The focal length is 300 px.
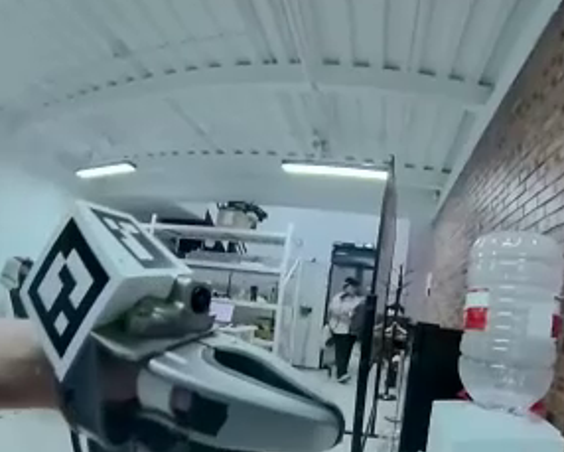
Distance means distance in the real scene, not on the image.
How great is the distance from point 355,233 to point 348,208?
562 mm

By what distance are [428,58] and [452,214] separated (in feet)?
4.50

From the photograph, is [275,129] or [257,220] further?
[257,220]

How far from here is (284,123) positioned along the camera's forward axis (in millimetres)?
3373

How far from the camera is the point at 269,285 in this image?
12.564 ft

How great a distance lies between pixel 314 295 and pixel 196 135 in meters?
2.56

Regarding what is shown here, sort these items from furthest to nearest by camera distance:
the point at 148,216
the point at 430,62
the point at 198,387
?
the point at 148,216 > the point at 430,62 > the point at 198,387

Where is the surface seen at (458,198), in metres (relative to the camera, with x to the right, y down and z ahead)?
(1.493, -0.320, 2.360)

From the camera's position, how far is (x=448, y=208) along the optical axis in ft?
9.03

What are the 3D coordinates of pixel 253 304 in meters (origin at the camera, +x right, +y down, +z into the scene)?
(-0.349, 0.864, 3.464)

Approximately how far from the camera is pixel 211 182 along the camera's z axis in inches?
178.86

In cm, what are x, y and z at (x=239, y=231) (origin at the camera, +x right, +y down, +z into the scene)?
(-50.2, 6.5, 383.8)

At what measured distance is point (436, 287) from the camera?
2.75 meters

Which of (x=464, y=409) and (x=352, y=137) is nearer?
(x=464, y=409)

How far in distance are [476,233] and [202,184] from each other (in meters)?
3.80

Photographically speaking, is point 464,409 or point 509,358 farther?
point 464,409

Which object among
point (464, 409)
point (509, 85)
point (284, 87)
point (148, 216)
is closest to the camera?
point (464, 409)

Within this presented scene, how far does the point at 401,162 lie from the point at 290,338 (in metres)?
2.63

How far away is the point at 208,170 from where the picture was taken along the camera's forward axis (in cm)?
452.0

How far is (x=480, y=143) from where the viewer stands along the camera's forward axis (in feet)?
6.13

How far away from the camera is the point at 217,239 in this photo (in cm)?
414.6

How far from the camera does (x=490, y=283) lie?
0.54 metres

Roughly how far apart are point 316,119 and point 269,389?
3.25 m
